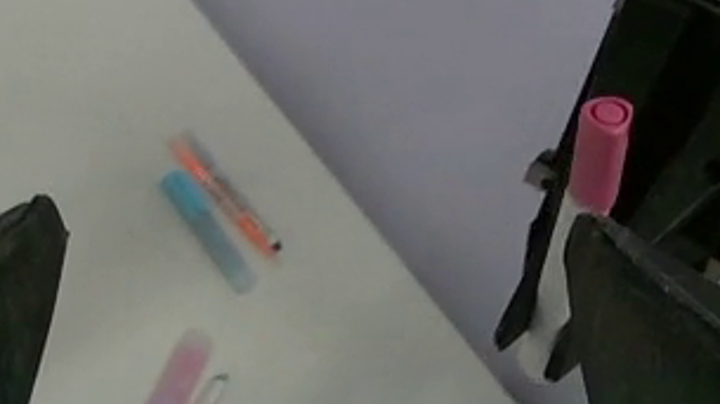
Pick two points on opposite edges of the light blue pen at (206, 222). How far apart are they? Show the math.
Real span ≈ 11.7 cm
Edge pixels: (170, 172), (251, 285)
Span in pixels = √((251 − 170)² + (285 − 172)²) = 139 px
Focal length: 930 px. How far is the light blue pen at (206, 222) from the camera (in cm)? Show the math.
Depth = focal length × real span ÷ span in pixels = 930 × 11.7 ÷ 139 = 78.3 cm
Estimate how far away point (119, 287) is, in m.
0.676
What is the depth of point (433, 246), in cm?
98.1
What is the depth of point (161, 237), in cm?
73.8
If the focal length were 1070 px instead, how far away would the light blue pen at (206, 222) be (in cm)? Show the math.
Depth = focal length × real span ÷ span in pixels = 1070 × 11.7 ÷ 139 = 90.1 cm
